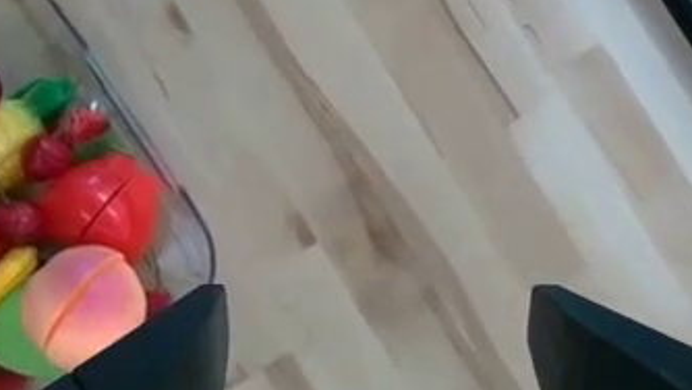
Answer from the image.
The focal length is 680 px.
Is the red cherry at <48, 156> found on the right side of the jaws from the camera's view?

nope

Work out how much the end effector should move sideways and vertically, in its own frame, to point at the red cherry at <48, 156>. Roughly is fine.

0.15 m left, then 0.04 m down

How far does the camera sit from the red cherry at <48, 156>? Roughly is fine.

0.33 m

